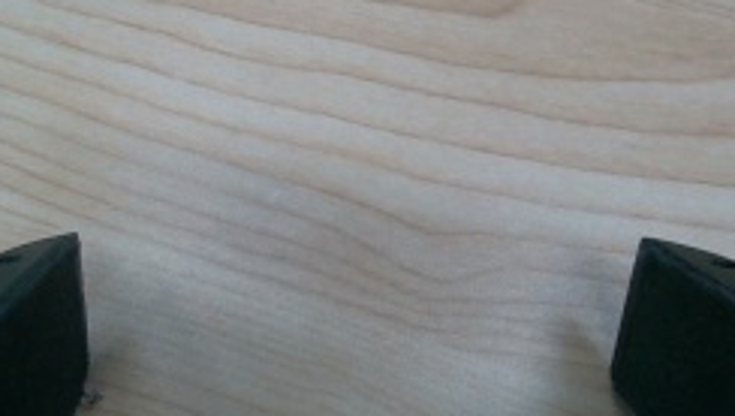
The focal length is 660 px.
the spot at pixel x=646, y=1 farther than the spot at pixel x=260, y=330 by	1.8 inches
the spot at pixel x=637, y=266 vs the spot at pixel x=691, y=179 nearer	the spot at pixel x=637, y=266
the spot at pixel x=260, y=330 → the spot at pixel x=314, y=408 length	0.6 inches
